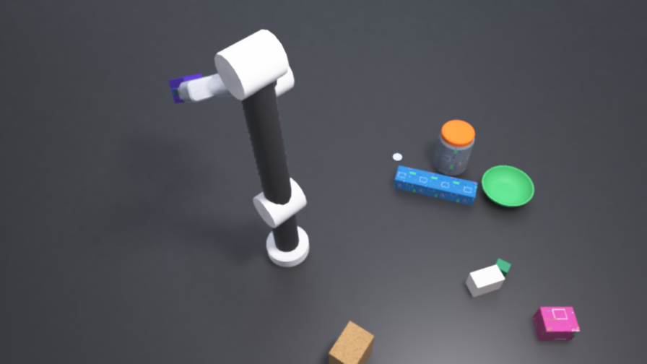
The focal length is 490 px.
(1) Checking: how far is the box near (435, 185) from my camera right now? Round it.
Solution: Maybe 1.2 m.
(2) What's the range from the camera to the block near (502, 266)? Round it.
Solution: 1.1 m.
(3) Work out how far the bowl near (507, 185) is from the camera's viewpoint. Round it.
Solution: About 1.2 m from the camera.
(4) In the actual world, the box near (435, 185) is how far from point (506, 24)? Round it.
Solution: Around 0.8 m, point to point.
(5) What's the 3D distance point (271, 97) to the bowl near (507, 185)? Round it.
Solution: Straight line: 0.7 m.
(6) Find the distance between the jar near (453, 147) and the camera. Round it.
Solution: About 1.2 m from the camera.
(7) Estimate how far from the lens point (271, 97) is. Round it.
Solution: It's about 0.8 m away.
